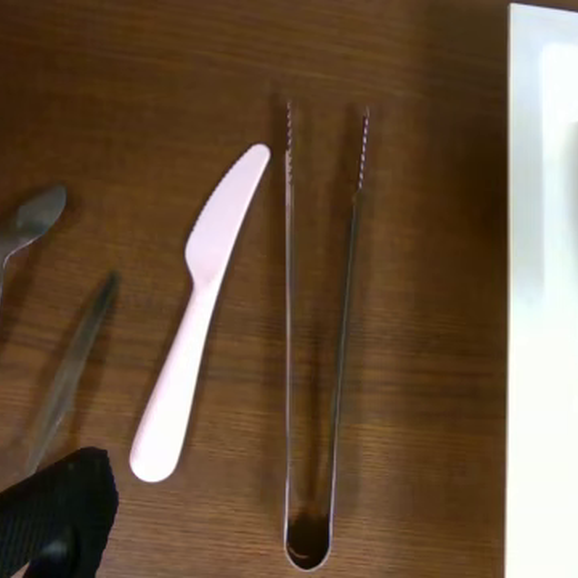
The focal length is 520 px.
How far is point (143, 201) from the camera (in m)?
0.264
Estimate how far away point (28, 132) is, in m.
0.263
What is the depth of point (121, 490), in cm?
23.9
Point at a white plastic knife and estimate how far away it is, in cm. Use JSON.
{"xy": [214, 233], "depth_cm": 26.2}
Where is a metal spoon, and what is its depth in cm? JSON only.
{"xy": [26, 227], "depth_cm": 25.4}
